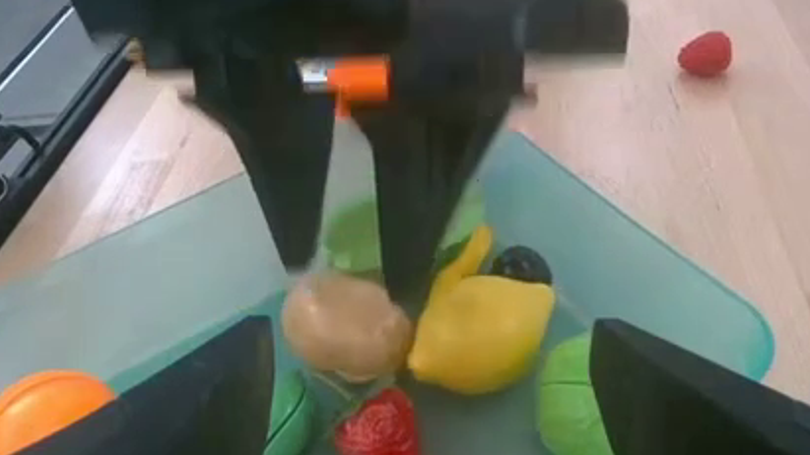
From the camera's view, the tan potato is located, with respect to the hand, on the left.
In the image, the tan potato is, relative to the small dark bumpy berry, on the left.
